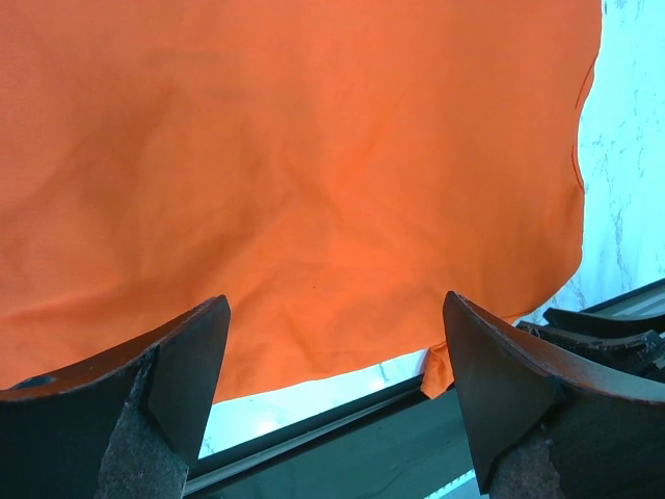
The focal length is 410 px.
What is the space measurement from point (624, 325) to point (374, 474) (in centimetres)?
27.9

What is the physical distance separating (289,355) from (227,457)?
9.1 centimetres

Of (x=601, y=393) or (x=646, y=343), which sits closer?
(x=601, y=393)

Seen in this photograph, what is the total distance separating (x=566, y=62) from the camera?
0.424 meters

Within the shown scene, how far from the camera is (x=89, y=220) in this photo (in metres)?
0.231

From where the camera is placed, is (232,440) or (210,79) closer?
(210,79)

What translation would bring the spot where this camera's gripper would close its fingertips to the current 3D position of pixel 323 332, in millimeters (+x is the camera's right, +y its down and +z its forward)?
(-10, 46, 173)

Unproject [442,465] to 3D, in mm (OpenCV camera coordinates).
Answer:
(110, 227, 428)

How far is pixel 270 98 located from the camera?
0.891 feet

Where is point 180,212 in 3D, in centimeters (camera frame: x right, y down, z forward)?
(-9.9, -2.4, 25.5)

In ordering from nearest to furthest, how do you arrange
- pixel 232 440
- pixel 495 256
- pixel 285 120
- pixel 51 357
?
1. pixel 51 357
2. pixel 285 120
3. pixel 232 440
4. pixel 495 256

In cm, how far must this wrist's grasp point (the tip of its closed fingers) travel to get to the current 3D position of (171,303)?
15.2

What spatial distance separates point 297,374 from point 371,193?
153 millimetres

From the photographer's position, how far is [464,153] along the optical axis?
0.370 meters

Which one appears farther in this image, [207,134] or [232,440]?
[232,440]

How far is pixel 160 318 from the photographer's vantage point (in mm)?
257

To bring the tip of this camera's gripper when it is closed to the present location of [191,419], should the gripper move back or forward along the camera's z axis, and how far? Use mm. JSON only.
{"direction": "back", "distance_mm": 39}

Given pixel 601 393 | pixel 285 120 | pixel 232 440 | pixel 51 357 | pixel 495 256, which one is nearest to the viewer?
pixel 601 393

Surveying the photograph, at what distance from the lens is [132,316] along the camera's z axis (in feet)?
0.818

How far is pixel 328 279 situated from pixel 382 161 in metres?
0.103

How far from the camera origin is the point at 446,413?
42.0 centimetres

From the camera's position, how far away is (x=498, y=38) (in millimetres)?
368

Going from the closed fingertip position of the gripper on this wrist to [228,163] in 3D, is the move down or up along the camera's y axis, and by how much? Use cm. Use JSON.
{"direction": "up", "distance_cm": 7.5}

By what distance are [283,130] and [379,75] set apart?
0.302 ft

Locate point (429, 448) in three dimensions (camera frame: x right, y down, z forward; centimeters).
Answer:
(9.4, 20.2, 41.5)

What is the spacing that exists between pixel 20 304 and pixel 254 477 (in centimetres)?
20.7

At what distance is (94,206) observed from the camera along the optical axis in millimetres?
231
